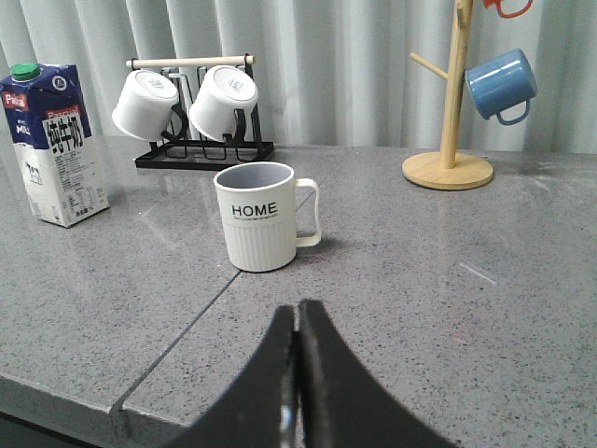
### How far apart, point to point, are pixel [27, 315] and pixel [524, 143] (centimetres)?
About 74.9cm, straight-line.

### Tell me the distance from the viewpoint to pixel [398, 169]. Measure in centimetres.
72.4cm or so.

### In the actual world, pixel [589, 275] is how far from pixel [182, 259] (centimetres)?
Looks like 41.2cm.

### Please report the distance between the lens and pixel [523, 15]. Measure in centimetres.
I'd say 69.4cm.

